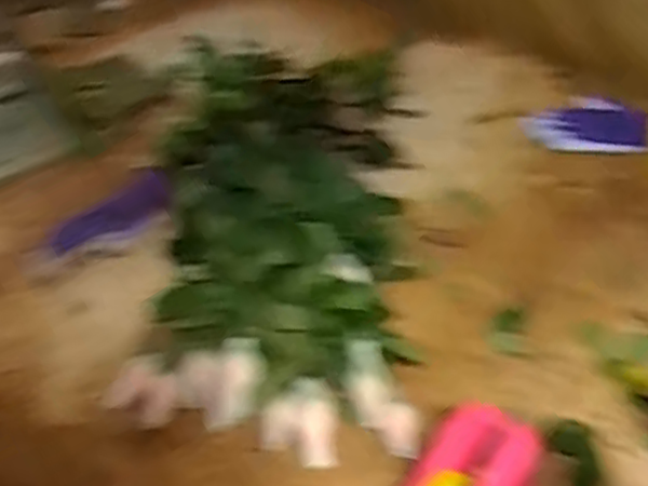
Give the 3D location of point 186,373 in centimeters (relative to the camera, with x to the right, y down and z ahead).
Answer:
(-13.4, 12.7, 76.5)

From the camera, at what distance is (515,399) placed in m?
0.740

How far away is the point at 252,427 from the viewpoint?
0.726 metres

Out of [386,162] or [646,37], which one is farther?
[646,37]

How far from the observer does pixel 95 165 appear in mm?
1066

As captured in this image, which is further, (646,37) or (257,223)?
(646,37)

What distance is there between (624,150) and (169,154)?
592 mm

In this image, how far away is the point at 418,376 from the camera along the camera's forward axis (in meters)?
0.759

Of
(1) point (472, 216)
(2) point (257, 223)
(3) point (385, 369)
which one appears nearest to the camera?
(3) point (385, 369)

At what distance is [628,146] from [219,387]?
1.945ft

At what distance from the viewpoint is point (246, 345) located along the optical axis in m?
0.727

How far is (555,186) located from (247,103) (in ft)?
1.328

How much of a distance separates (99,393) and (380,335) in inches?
11.40

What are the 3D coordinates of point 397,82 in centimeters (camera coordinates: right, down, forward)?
(11.0, -23.8, 115.4)

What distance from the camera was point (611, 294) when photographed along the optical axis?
827 millimetres

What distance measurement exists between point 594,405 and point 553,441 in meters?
0.068

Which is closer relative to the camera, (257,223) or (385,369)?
(385,369)

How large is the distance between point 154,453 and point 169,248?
25.8 cm

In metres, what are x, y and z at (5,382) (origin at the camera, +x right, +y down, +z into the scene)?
(-0.321, 0.142, 0.805)

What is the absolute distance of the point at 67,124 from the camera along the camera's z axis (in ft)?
3.586

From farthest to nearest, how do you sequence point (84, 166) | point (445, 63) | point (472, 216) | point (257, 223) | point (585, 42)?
point (585, 42)
point (445, 63)
point (84, 166)
point (472, 216)
point (257, 223)

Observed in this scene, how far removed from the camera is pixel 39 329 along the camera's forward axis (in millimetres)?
882

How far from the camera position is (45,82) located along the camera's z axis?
3.874ft
